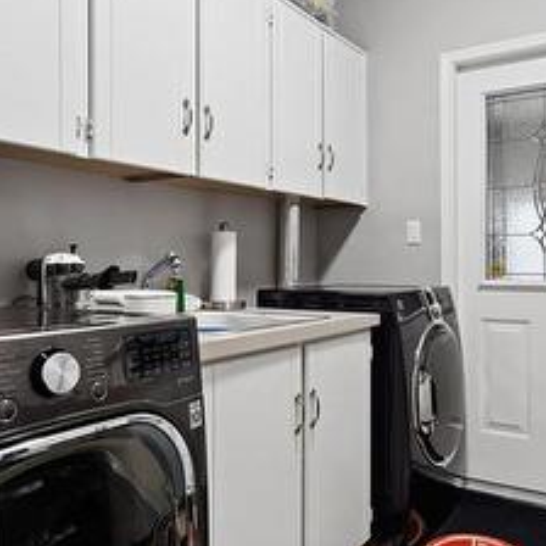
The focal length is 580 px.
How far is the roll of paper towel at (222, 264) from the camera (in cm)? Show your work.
Edge pixels: (223, 221), (223, 307)
True size: about 33.8 cm
Size in the image = 307 - 221 = 86 px
Depth = focal length * true size / size in the image = 580 * 33.8 / 86 = 228.0 cm
